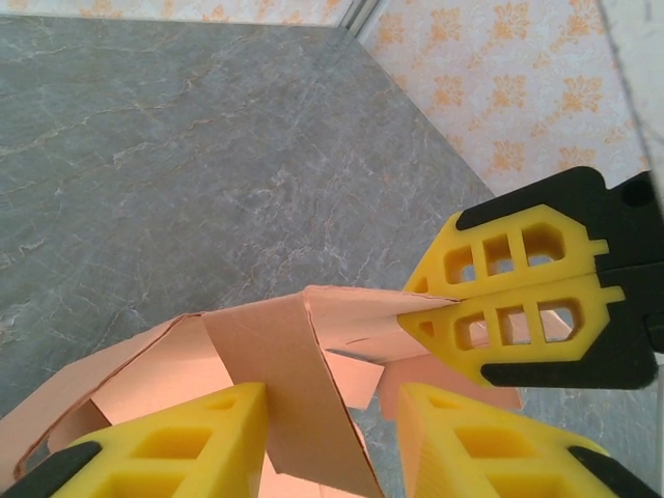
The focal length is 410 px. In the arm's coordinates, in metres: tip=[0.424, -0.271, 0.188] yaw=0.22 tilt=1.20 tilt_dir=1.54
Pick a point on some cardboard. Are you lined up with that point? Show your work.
Cardboard: pixel (273, 341)
Going straight down, the gripper lands at: (158, 495)
Offset right in the image ≈ -0.020 m (measured in the arm's xy plane; from this camera angle, the point appears right of the landing spot)
Offset up in the image ≈ 0.006 m
Image right, in the arm's axes = (cos(yaw), sin(yaw)) = (cos(0.22), sin(0.22)) = (0.976, 0.218)
Image up, in the arm's axes = (-sin(yaw), cos(yaw)) = (-0.218, 0.976)
Move = offset right × image right + offset up × image up = -0.020 × (0.976, 0.218) + 0.006 × (-0.218, 0.976) = (-0.021, 0.001) m
Goal = tip + move = (0.424, -0.271) + (-0.021, 0.001) = (0.403, -0.270) m
Distance to move = √((-0.021)² + 0.001²) = 0.021 m
Lined up (within 0.02 m)? 0.021 ≥ 0.02, so no
